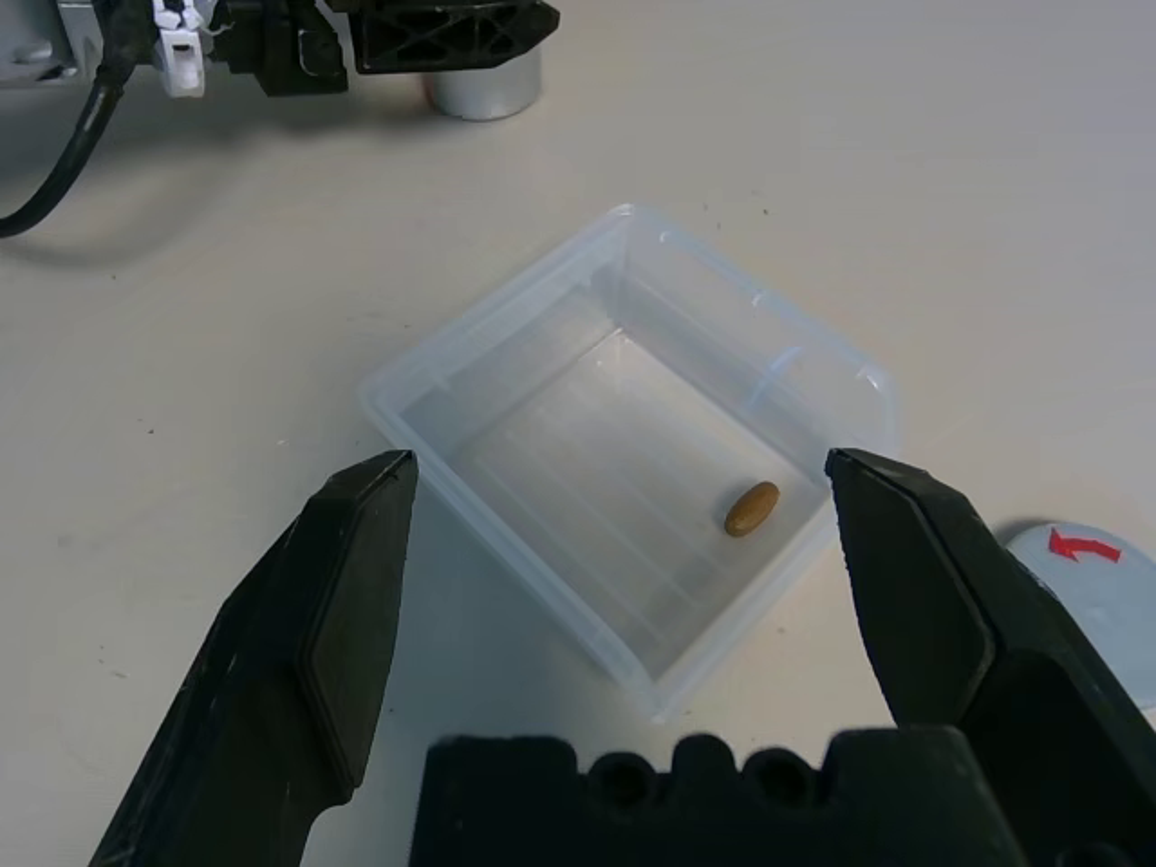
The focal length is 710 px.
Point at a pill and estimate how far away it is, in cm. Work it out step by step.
Pixel: (752, 508)
Endpoints: (727, 533), (775, 485)
Size in pixels = sqrt((775 - 727)^2 + (533 - 485)^2) = 68 px
Actual size: about 2.1 cm
Distance from the camera = focal length * actual size / size in pixels = 710 * 2.1 / 68 = 21.9 cm
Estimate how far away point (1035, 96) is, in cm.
33.1
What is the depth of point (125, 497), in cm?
22.2
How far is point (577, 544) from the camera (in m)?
0.21
